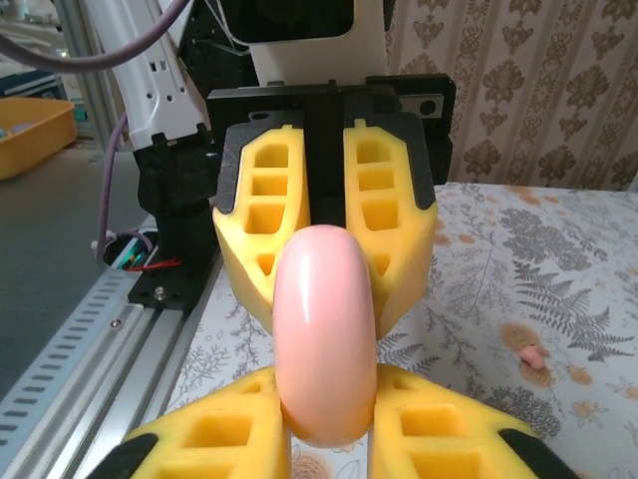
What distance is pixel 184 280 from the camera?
16.71 inches

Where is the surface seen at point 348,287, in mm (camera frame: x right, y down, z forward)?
(5, 10, 77)

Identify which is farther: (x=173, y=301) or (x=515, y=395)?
(x=173, y=301)

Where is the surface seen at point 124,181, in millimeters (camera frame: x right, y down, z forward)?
(-326, -96, 637)

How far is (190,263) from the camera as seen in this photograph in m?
0.446

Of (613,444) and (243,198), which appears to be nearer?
(243,198)

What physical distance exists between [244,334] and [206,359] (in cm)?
4.2

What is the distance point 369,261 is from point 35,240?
1.773ft

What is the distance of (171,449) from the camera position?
60 mm

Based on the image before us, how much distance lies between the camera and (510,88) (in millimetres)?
661

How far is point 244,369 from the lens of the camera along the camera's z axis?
0.344 meters

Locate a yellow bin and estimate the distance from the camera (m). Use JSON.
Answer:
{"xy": [30, 130], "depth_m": 0.642}

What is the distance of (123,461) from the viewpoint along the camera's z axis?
5.6 cm

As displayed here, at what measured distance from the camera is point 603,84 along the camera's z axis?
651 mm

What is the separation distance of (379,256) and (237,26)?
0.086 metres

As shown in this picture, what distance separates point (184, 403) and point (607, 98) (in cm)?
79.2

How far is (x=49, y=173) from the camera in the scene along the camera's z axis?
2.127 feet

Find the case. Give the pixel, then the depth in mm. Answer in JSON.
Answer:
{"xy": [324, 339], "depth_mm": 72}
